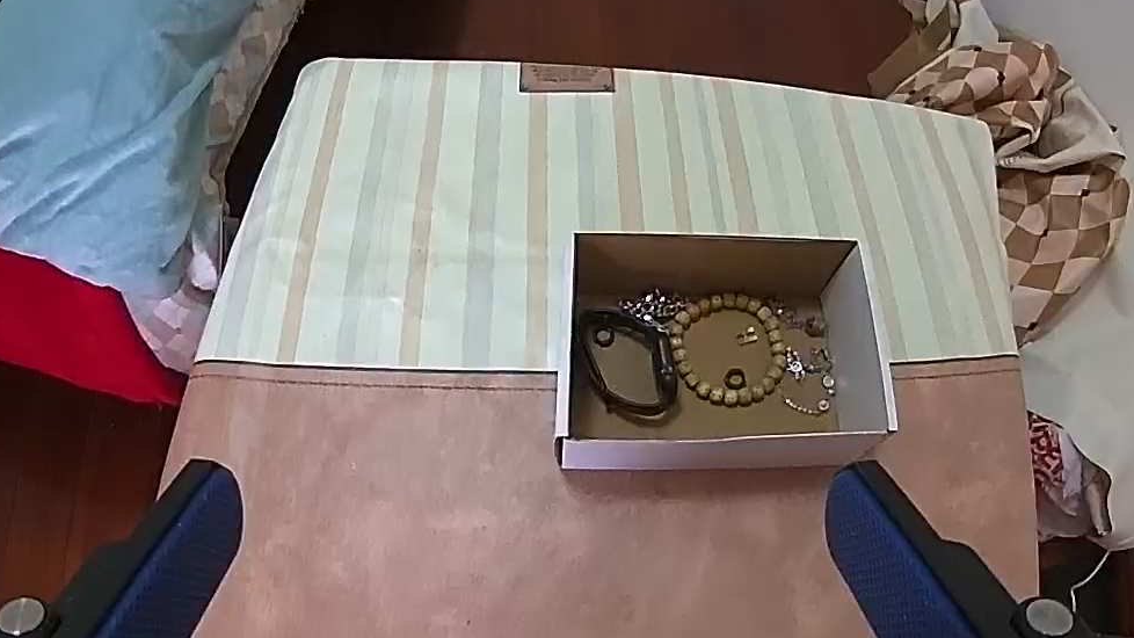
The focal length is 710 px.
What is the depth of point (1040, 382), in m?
0.690
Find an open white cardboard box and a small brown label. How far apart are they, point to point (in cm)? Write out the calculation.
Open white cardboard box: at (722, 451), depth: about 35.8 cm
Small brown label: at (568, 77), depth: about 55.7 cm
Difference across the image: about 25.7 cm
Depth difference = 55.7 - 35.8 = 19.9 cm
Total distance = sqrt(difference across the image^2 + depth difference^2) = sqrt(25.7^2 + 19.9^2) = 32.5 cm
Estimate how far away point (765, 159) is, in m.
0.512
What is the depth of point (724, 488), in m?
0.393
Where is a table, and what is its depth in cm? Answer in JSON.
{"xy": [525, 631], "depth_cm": 35.6}
